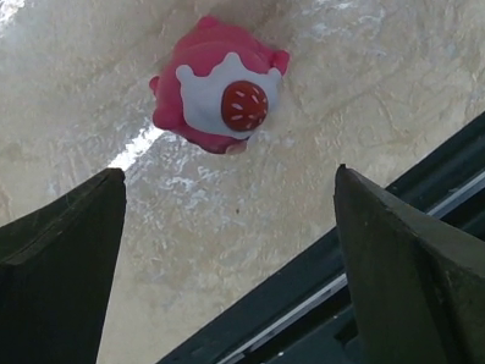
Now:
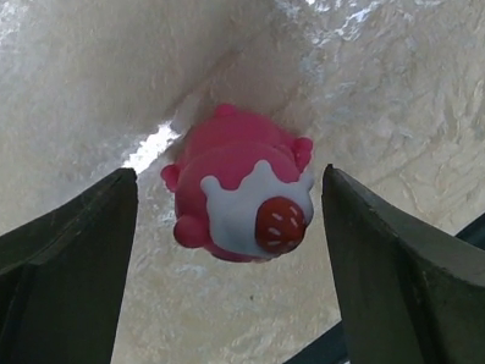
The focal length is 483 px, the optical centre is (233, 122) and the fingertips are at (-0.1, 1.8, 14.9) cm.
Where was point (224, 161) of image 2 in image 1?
[198, 54]
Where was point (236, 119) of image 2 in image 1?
[216, 27]
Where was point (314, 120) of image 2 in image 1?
[292, 36]
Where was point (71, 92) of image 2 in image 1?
[67, 6]
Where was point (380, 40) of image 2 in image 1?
out of view
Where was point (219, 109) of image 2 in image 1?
[202, 21]
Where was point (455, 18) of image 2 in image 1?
out of view
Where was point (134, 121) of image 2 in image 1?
[125, 35]
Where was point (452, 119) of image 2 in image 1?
[424, 36]
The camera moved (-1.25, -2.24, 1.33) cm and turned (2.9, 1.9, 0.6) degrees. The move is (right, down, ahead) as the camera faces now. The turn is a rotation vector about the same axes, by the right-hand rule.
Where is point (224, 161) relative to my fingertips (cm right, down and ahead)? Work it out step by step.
Match in image 1: (198, 54)
Lens distortion: small
With the camera's turn undone = (198, 54) rotated by (-2.9, -1.9, -0.6) degrees = (182, 79)
Shift in y = 79 − 161 = -82 px
Pixels from centre = 79 − 122 = -43 px
Depth = (focal length × move down − pixels from centre × move ahead) ÷ shift = (483 × (-2.24) − (-43) × 1.33) ÷ (-82) = (-1081.92 − (-57.19)) ÷ (-82) = -1024.73 ÷ (-82) = 12.5 cm
Right of the camera = (x − centre x) × depth ÷ focal length = (224 − 233) × 12.5 ÷ 483 = -0.2 cm
Down from the camera = (y − centre y) × depth ÷ focal length = (161 − 122) × 12.5 ÷ 483 = 1.0 cm
From the fingertips = (right, down, depth) − fingertips = (-0.2, 1.0, 12.5) − (-0.1, 1.8, 14.9) = (-0.1, -0.8, -2.4) cm
Between the fingers? no
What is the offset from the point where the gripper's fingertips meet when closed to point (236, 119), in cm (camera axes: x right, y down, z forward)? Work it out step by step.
Match in image 1: (216, 27)
Lens distortion: small
With the camera's turn undone = (216, 27) rotated by (-2.9, -1.9, -0.6) degrees = (199, 52)
Shift in y = 52 − 119 = -67 px
Pixels from centre = 52 − 122 = -70 px
Depth = (focal length × move down − pixels from centre × move ahead) ÷ shift = (483 × (-2.24) − (-70) × 1.33) ÷ (-67) = (-1081.92 − (-93.1)) ÷ (-67) = -988.82 ÷ (-67) = 14.8 cm
Right of the camera = (x − centre x) × depth ÷ focal length = (236 − 233) × 14.8 ÷ 483 = 0.1 cm
Down from the camera = (y − centre y) × depth ÷ focal length = (119 − 122) × 14.8 ÷ 483 = -0.1 cm
From the fingertips = (right, down, depth) − fingertips = (0.1, -0.1, 14.8) − (-0.1, 1.8, 14.9) = (0.2, -1.9, -0.1) cm
Between the fingers? maybe
